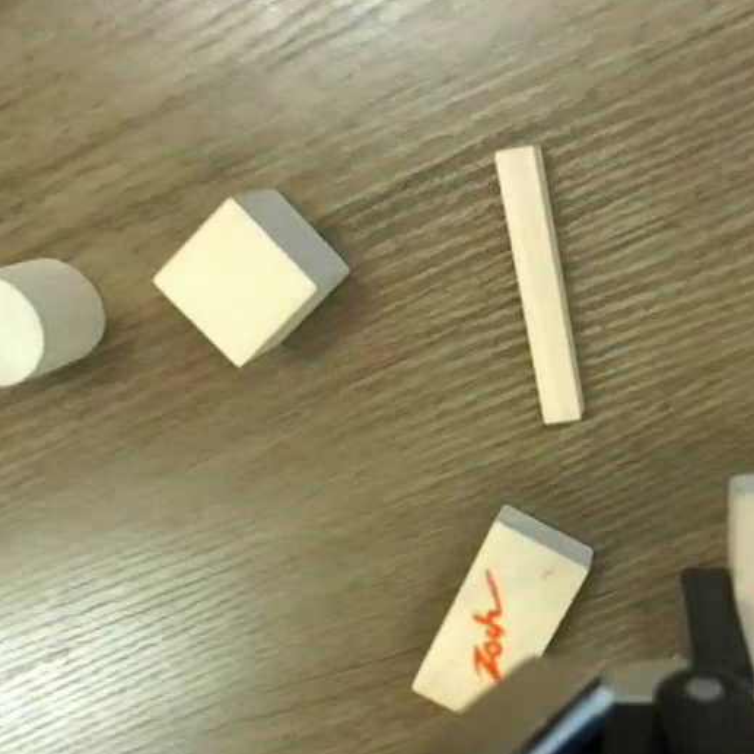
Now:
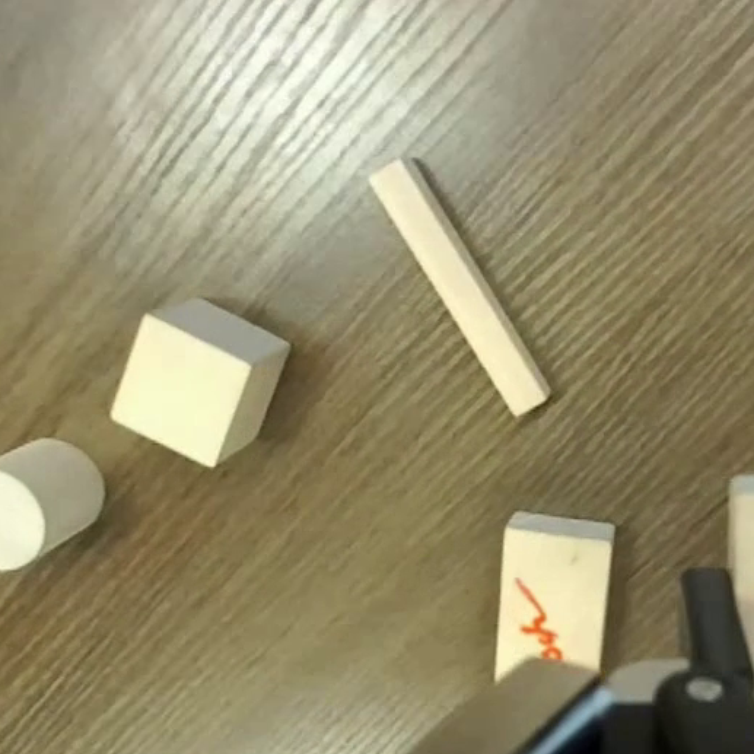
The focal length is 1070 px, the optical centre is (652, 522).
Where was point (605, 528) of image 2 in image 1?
[585, 550]
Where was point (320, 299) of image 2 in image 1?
[395, 238]
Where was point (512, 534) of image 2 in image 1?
[499, 528]
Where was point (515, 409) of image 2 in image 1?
[548, 417]
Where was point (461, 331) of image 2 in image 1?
[525, 326]
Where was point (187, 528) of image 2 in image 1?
[174, 401]
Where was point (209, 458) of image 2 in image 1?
[239, 358]
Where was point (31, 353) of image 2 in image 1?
[77, 173]
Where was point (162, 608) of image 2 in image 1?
[117, 466]
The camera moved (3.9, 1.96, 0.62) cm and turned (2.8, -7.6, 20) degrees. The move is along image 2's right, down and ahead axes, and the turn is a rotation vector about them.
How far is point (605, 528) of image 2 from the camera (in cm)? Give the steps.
Match in image 1: (585, 550)
Lens distortion: small
Corrected for the turn = (585, 550) rotated by (-2.8, 7.6, -20) degrees = (747, 598)
Parallax in x = 747 - 605 = 142 px
Pixels from centre = 747 - 652 = 95 px
Depth = (focal length * move right - pixels from centre * move ahead) / parallax = (1070 * 3.9 - 95 * 0.62) / 142 = (4173 - 58.9) / 142 = 4114.1 / 142 = 29.0 cm
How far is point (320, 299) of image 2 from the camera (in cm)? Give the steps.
Match in image 1: (395, 238)
Lens distortion: small
Corrected for the turn = (395, 238) rotated by (-2.8, 7.6, -20) degrees = (471, 376)
Parallax in x = 471 - 320 = 151 px
Pixels from centre = 471 - 652 = -181 px
Depth = (focal length * move right - pixels from centre * move ahead) / parallax = (1070 * 3.9 - (-181) * 0.62) / 151 = (4173 - (-112.22)) / 151 = 4285.22 / 151 = 28.4 cm
